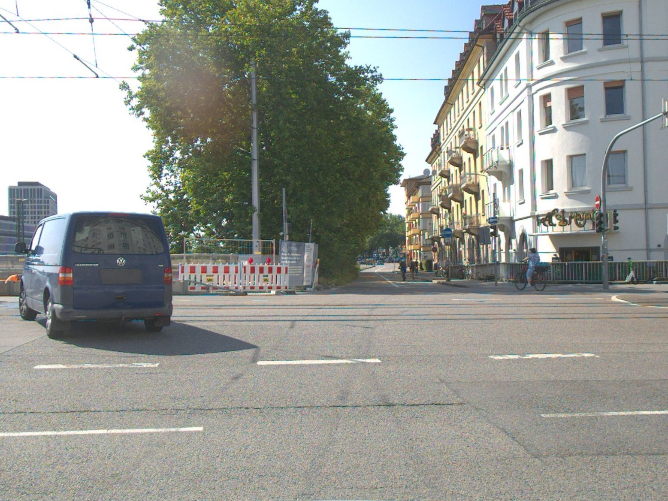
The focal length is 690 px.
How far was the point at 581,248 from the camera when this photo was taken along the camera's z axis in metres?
36.8

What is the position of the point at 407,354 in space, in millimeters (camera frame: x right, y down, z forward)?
(1011, 1352, 9518)

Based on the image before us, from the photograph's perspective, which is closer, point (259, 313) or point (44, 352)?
point (44, 352)

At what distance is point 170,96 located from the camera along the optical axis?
1257 inches

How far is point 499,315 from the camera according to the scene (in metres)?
14.1

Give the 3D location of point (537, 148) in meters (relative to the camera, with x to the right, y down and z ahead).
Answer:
(11.43, -5.48, 39.10)

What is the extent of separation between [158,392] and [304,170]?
27.5 metres

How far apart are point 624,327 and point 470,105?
51704mm

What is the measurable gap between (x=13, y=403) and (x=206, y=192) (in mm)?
28877

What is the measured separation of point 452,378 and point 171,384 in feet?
10.4

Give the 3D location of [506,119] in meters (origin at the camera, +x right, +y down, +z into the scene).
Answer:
(11.47, -8.31, 46.31)

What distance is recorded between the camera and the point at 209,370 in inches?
327

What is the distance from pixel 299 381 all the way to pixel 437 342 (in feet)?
10.5

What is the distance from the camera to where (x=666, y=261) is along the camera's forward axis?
32.0 m

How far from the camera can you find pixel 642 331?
11612mm

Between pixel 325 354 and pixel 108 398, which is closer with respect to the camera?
pixel 108 398

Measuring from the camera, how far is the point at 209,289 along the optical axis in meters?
24.4

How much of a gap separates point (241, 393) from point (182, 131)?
2921 centimetres

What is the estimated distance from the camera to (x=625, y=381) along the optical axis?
25.4ft

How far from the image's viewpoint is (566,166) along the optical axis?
37103 millimetres

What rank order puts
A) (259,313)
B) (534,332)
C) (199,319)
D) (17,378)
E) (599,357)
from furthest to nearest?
(259,313), (199,319), (534,332), (599,357), (17,378)

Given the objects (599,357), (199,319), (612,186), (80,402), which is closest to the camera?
(80,402)

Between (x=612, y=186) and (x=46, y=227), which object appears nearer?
(x=46, y=227)
